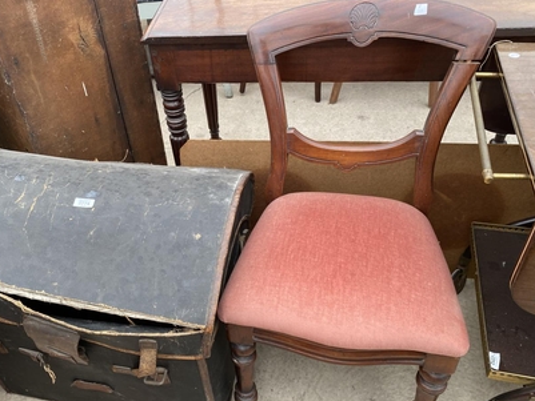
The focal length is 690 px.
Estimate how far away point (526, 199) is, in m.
1.86
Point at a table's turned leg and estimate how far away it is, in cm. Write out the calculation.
Position in the image: (175, 120)
Edge pixels: (172, 91), (179, 164)
Apparent size = √((179 − 172)² + (164 − 91)²) = 73 px
Real size ≈ 20.2 cm
Depth = focal length × real size / apparent size = 690 × 20.2 / 73 = 190.9 cm
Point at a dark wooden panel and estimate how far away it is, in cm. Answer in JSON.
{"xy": [54, 57], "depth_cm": 182.9}
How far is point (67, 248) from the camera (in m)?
1.43
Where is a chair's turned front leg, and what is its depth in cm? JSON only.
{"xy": [243, 367], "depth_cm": 159.1}
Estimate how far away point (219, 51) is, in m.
1.70
